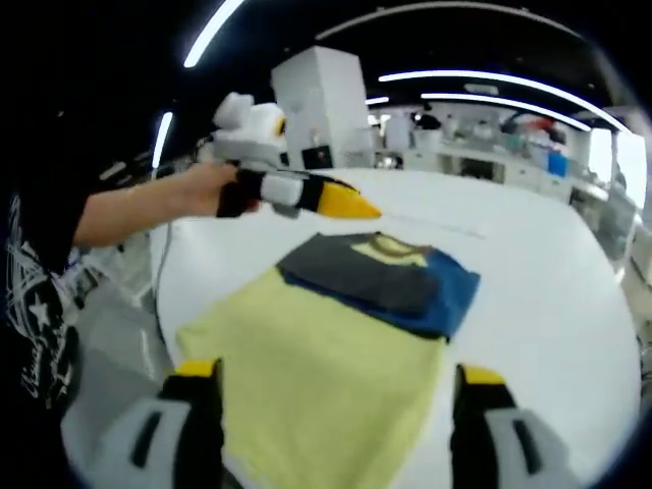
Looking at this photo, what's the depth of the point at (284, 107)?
100.3 in.
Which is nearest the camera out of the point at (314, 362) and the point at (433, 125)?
The point at (314, 362).
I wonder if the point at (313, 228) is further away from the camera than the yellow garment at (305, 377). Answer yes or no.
Yes.
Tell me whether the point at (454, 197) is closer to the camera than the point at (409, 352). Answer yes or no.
No.
